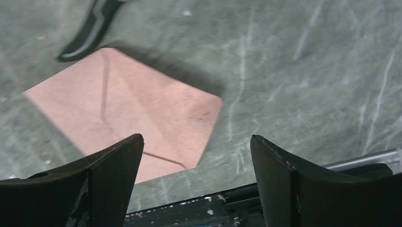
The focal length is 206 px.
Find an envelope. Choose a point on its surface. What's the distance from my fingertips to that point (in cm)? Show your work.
Where the fingertips would meet: at (196, 138), depth ≈ 14.9 cm
Envelope: at (128, 108), depth ≈ 21.7 cm
Forward = object depth - fingertip depth = 21.7 - 14.9 = 6.8 cm
Right of the fingertips ≈ -7.5 cm
Down from the fingertips ≈ -2.2 cm
Total distance = √(forward² + right² + down²) = √(6.8² + (-7.5)² + (-2.2)²) = 10.4 cm
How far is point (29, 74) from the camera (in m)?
0.204
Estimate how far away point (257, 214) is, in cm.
28.4
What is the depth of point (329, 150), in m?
0.228
